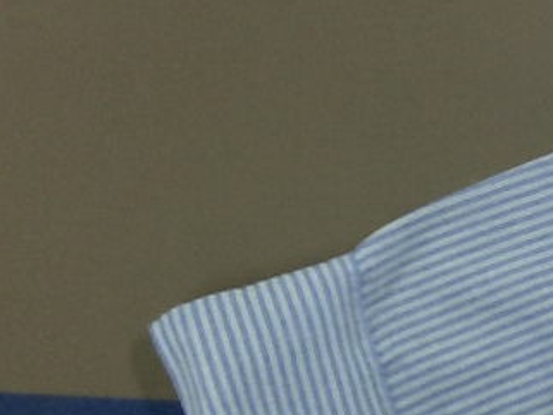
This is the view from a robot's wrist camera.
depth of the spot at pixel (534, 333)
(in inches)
Roughly 6.4 in.
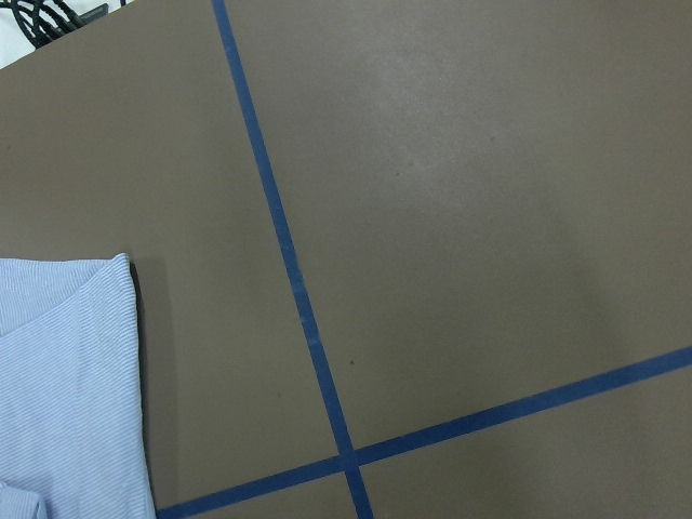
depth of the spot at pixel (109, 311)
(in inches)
Roughly 14.4 in.
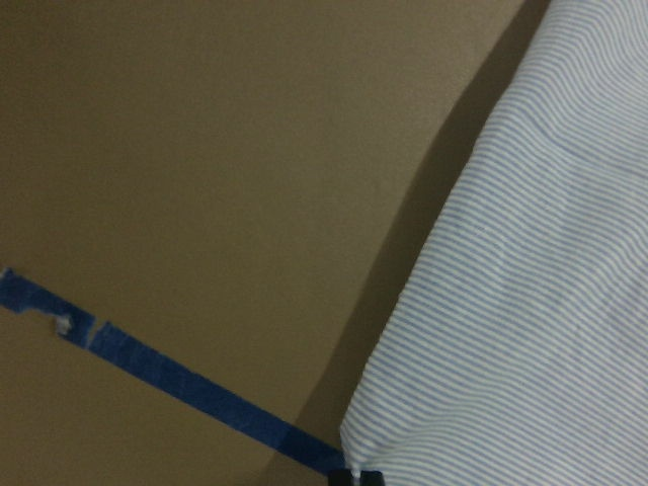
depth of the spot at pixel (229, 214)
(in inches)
Roughly 6.1 in.
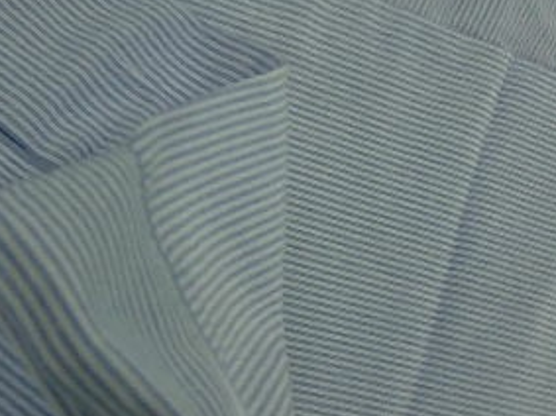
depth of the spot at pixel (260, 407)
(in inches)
Roughly 7.6 in.
